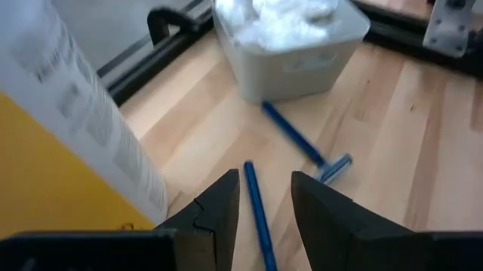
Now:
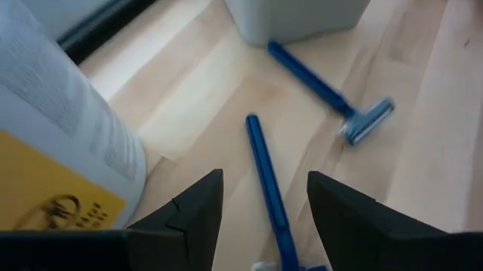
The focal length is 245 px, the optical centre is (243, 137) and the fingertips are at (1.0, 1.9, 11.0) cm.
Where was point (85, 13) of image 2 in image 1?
[126, 68]
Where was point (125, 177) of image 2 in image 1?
[154, 204]
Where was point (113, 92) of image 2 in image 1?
[142, 136]
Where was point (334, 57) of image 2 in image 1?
[312, 115]
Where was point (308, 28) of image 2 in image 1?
[293, 92]
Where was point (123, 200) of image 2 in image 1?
[154, 223]
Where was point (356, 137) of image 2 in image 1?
[324, 181]
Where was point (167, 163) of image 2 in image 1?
[184, 196]
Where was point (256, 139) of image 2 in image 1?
[250, 180]
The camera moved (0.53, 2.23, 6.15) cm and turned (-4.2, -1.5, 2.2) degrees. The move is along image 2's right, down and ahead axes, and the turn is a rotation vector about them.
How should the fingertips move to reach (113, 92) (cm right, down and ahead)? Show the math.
Match in image 1: (142, 136)
Lens distortion: small
Corrected for the turn = (142, 136) rotated by (4.2, 1.5, -2.2) degrees = (149, 122)
Disparity in x = 149 - 113 = 36 px
Pixels from centre = 149 - 243 = -94 px
Depth = (focal length · move right - pixels from centre · move ahead) / disparity = (245 · 0.53 - (-94) · 6.15) / 36 = (129.85 - (-578.1)) / 36 = 707.95 / 36 = 19.7 cm
Right of the camera = (x - centre x) · depth / focal length = (113 - 243) · 19.7 / 245 = -10.5 cm
Down from the camera = (y - centre y) · depth / focal length = (92 - 137) · 19.7 / 245 = -3.6 cm
From the fingertips = (right, down, depth) - fingertips = (-10.5, -3.6, 19.7) - (1.0, 1.9, 11.0) = (-11.5, -5.5, 8.7) cm
If I closed now, would that point be between the fingertips? no
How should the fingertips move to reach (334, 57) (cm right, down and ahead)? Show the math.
Match in image 1: (312, 115)
Lens distortion: small
Corrected for the turn = (312, 115) rotated by (4.2, 1.5, -2.2) degrees = (318, 94)
Disparity in y = 94 - 57 = 37 px
Pixels from centre = 94 - 137 = -43 px
Depth = (focal length · move down - pixels from centre · move ahead) / disparity = (245 · 2.23 - (-43) · 6.15) / 37 = (546.35 - (-264.45)) / 37 = 810.8 / 37 = 21.9 cm
Right of the camera = (x - centre x) · depth / focal length = (334 - 243) · 21.9 / 245 = 8.1 cm
Down from the camera = (y - centre y) · depth / focal length = (57 - 137) · 21.9 / 245 = -7.2 cm
From the fingertips = (right, down, depth) - fingertips = (8.1, -7.2, 21.9) - (1.0, 1.9, 11.0) = (7.1, -9.1, 10.9) cm
If I closed now, would that point be between the fingertips? no
